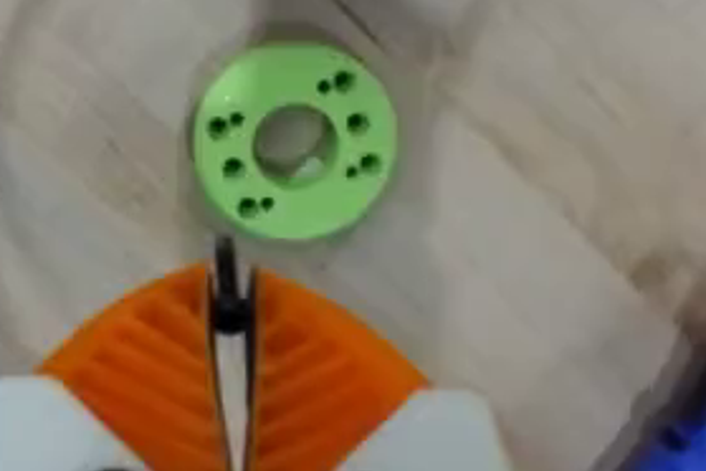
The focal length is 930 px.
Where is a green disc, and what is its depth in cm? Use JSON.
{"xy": [292, 201], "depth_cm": 41.2}
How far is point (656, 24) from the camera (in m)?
0.410
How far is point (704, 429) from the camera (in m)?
0.439
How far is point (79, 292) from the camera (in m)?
0.446
